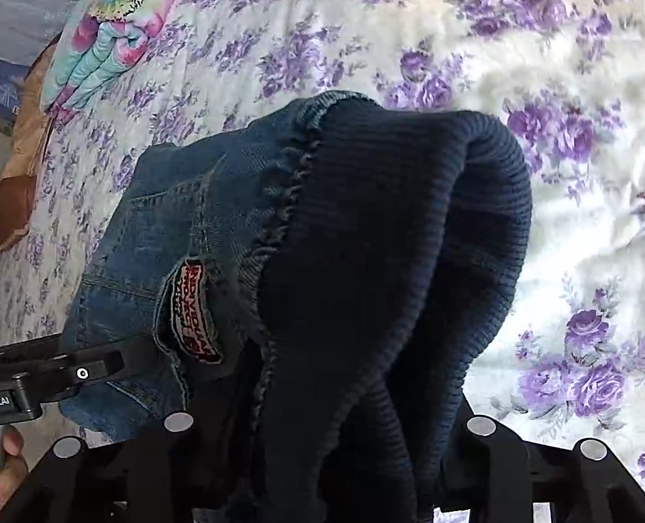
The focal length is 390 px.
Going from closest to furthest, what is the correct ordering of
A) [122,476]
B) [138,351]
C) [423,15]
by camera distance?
[122,476] < [138,351] < [423,15]

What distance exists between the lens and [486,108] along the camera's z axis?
0.155 m

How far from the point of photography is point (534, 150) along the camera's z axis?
138 millimetres

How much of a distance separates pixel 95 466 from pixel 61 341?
17.1 cm

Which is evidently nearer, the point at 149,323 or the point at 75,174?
the point at 149,323

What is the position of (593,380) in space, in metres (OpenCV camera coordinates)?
(0.093, 0.042, 0.105)

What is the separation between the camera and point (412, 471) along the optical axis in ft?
0.240

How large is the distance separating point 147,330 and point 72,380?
0.045 meters

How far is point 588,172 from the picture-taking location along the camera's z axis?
124 millimetres

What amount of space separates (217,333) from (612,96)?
187 mm

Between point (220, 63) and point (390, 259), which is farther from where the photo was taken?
point (220, 63)

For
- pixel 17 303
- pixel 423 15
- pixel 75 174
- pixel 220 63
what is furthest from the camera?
pixel 17 303

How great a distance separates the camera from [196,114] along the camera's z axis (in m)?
0.309

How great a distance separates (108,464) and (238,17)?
0.385m

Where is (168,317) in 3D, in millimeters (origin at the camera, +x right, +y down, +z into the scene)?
(-64, 23, 150)

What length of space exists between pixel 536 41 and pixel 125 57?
501 millimetres

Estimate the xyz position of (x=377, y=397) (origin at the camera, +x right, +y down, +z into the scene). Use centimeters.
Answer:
(1.1, 2.7, 7.2)

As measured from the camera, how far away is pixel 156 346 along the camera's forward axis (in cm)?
15.8

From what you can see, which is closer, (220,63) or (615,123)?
(615,123)

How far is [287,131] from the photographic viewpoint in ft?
0.317

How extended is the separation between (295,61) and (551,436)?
0.261 meters

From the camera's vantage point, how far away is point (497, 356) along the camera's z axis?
5.02 inches

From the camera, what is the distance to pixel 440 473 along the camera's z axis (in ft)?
0.244
